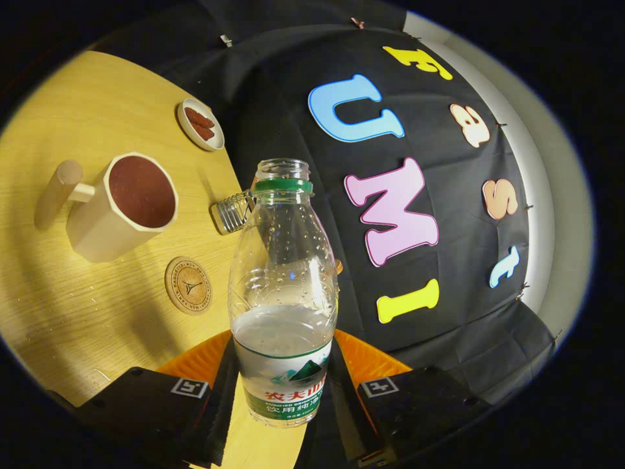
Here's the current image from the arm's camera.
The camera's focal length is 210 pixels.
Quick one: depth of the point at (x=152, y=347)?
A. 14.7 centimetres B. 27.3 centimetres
A. 14.7 centimetres
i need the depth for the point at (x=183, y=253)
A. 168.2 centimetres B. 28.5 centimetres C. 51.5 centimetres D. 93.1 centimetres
B. 28.5 centimetres
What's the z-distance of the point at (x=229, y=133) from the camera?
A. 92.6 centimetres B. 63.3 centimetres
B. 63.3 centimetres
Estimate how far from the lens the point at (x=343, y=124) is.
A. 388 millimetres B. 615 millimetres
B. 615 millimetres
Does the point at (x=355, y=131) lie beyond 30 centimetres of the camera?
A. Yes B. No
A. Yes
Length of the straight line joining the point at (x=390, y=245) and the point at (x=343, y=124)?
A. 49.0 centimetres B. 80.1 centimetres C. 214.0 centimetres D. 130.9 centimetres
A. 49.0 centimetres
